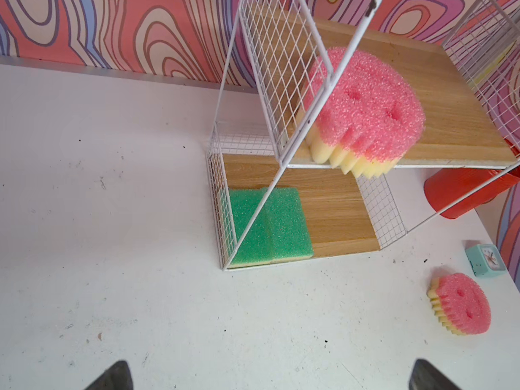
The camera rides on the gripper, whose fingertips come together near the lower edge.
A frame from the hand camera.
(1) L/R offset to the rectangular sponge from the tips? A rough figure will do.
Solution: Right 13 millimeters.
(2) Along the approach direction, how far must the gripper still advance to reach the rectangular sponge? A rough figure will do.
Solution: 307 millimeters.
